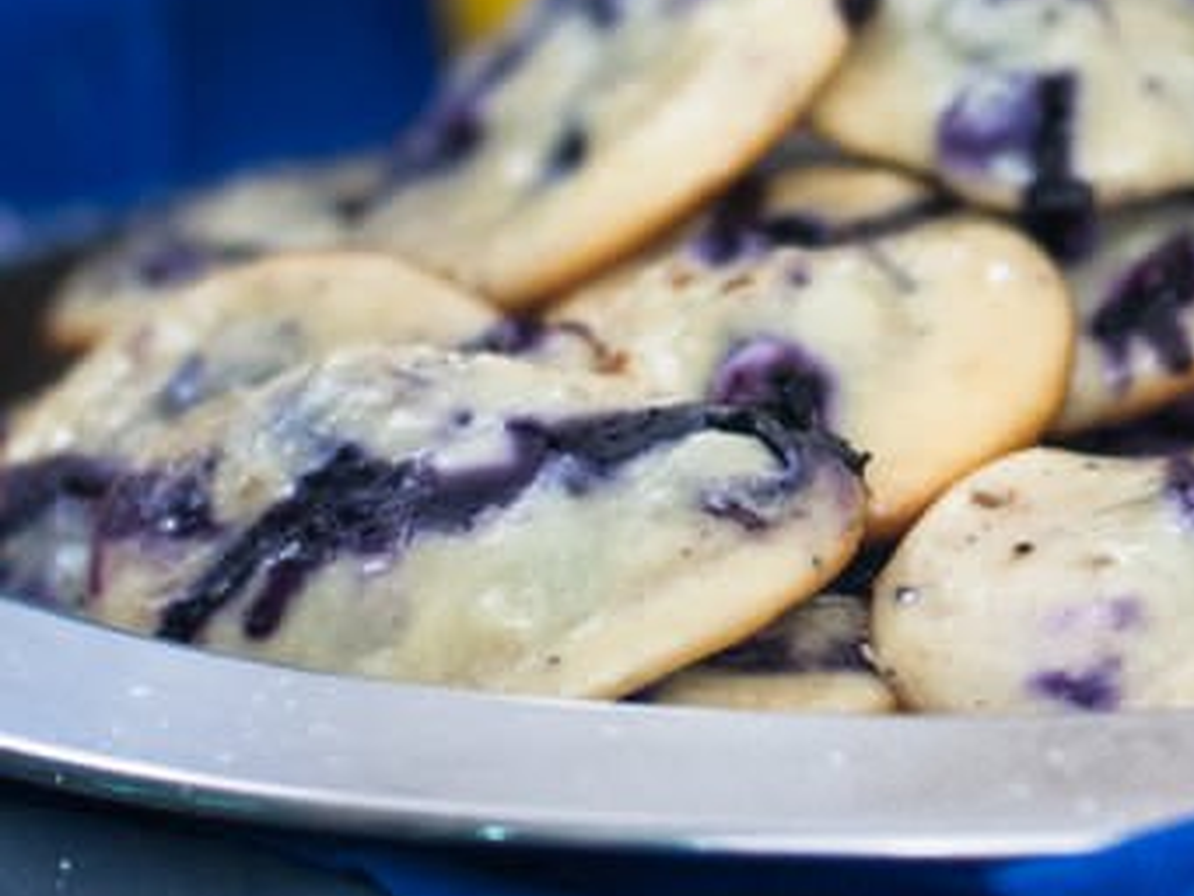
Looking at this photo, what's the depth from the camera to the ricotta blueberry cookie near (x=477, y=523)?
about 14.0 in
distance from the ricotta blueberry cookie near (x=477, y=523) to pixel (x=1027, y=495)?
about 1.9 in
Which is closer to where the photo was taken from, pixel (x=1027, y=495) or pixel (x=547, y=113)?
pixel (x=1027, y=495)
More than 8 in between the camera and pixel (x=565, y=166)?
yes
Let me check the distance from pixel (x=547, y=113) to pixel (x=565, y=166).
about 0.5 in
